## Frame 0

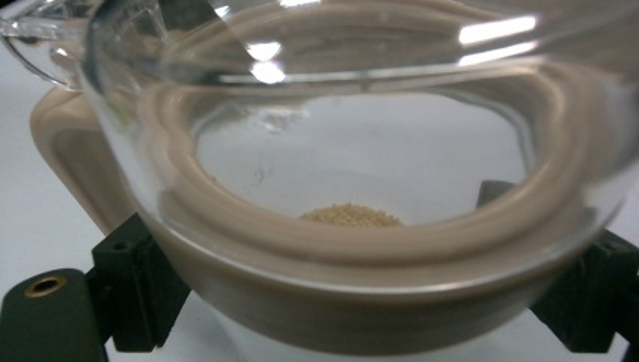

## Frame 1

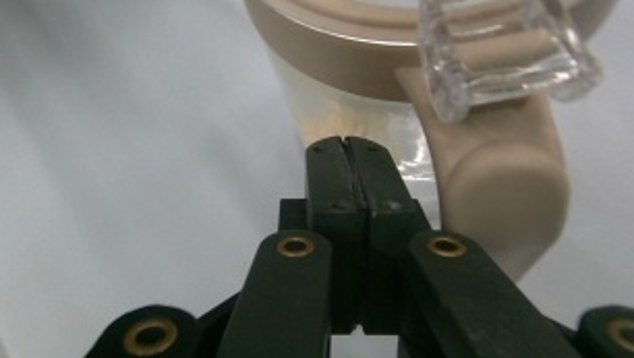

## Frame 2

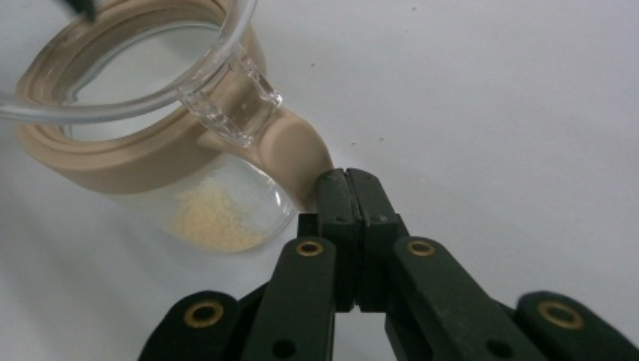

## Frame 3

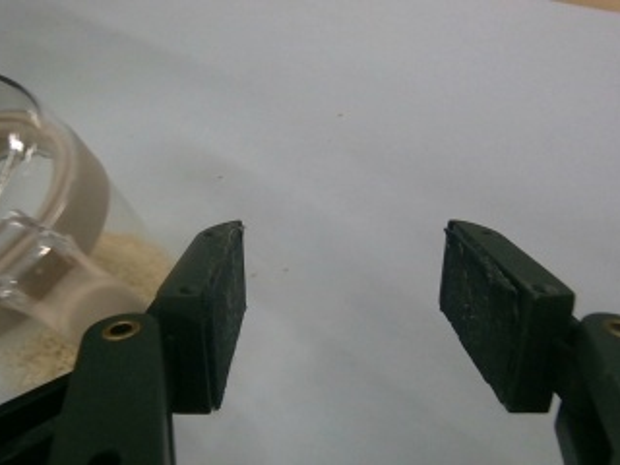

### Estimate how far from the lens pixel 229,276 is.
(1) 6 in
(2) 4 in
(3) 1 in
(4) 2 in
2

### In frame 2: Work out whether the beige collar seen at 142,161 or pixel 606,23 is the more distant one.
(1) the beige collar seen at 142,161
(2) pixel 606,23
2

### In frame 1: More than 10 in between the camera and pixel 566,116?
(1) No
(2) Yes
1

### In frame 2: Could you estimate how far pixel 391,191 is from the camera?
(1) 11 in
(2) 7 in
2

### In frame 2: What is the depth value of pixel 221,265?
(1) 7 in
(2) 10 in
1

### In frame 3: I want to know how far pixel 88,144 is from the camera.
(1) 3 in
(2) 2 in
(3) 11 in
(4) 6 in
3

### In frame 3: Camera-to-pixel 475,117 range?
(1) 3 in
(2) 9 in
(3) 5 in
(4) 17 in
2

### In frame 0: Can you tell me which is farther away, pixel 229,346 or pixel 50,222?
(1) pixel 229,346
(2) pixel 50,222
2

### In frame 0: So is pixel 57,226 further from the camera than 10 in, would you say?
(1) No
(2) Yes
1

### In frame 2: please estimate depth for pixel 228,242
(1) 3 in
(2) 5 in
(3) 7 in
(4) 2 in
3

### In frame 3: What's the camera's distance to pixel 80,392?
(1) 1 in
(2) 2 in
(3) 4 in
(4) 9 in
2

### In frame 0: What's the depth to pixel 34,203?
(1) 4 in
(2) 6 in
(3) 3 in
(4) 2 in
2

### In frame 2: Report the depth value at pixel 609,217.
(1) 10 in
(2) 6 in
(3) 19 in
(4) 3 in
2

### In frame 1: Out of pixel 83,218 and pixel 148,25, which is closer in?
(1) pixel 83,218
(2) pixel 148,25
1

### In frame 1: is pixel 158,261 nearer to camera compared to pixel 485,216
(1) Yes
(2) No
2

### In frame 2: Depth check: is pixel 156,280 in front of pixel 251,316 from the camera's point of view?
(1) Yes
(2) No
2

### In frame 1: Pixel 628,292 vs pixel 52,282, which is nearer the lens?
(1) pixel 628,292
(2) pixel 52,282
1

